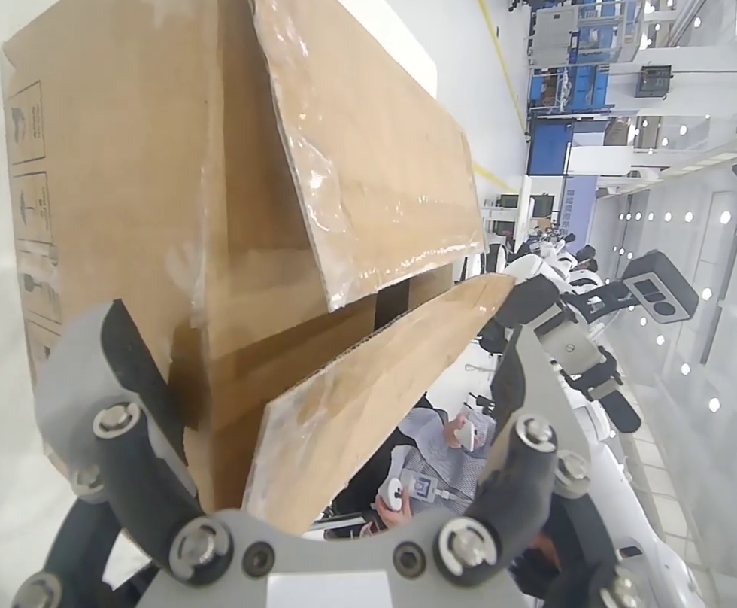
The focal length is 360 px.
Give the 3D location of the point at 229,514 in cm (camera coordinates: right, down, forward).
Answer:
(-2.6, 4.0, 6.5)

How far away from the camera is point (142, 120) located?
10.4 cm

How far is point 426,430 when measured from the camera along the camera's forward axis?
1.066 meters

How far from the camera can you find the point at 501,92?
189.57 inches

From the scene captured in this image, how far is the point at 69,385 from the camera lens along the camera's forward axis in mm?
75

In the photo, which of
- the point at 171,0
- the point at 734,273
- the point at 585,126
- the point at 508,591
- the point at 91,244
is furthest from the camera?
the point at 585,126

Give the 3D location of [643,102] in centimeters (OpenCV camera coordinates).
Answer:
(459.8, -334.8, 600.8)

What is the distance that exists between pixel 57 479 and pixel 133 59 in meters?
0.255

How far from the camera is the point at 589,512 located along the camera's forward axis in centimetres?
7.9

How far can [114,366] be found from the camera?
3.17 inches

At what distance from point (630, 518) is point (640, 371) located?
27.199 ft

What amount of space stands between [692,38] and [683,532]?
25.857 feet

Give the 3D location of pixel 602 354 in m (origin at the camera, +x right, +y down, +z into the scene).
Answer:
(0.229, 0.049, 0.360)

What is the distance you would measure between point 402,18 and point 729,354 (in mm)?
7004

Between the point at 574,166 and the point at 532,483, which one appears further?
the point at 574,166

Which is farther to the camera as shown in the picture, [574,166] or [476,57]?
[574,166]

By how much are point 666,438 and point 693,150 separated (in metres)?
5.063

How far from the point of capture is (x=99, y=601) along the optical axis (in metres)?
0.061

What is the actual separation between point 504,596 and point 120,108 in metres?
0.159

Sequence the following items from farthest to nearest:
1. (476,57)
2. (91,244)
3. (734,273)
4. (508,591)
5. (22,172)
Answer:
(734,273) → (476,57) → (22,172) → (91,244) → (508,591)

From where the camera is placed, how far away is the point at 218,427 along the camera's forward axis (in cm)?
10.4

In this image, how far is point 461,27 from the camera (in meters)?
2.984

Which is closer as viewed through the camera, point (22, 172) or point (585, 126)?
point (22, 172)
